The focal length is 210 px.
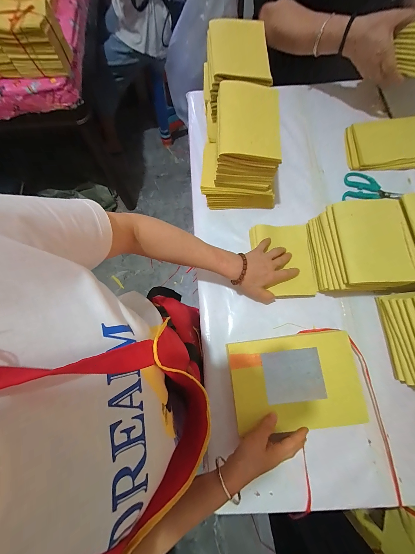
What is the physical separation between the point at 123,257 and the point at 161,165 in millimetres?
814

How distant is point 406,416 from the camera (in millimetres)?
409

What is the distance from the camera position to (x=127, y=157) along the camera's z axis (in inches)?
69.06

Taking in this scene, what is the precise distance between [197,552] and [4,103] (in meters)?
2.216

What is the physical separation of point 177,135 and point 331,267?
1764 mm

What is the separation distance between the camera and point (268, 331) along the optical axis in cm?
45.8

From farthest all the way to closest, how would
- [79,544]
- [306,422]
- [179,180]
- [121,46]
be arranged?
1. [179,180]
2. [121,46]
3. [306,422]
4. [79,544]

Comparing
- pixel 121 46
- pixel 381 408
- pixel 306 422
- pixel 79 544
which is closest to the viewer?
pixel 79 544

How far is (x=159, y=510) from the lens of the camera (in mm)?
183

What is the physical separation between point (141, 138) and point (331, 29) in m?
1.522

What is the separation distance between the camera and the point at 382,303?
0.443 meters

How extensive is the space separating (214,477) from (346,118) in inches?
34.16

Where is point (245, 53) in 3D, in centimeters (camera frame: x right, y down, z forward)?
(8.8, -51.9, 50.8)

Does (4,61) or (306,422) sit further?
(4,61)

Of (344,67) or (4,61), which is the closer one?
(344,67)

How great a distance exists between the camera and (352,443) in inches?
16.00

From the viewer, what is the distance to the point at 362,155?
1.801 feet

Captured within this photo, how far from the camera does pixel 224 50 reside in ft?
1.622

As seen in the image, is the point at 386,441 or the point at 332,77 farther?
the point at 332,77

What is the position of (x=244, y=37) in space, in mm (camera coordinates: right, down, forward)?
(80, -523, 480)

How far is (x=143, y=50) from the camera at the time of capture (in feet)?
3.657

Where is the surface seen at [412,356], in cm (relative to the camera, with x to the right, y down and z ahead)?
(37.1, 14.4, 39.0)

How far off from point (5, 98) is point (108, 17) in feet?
2.630
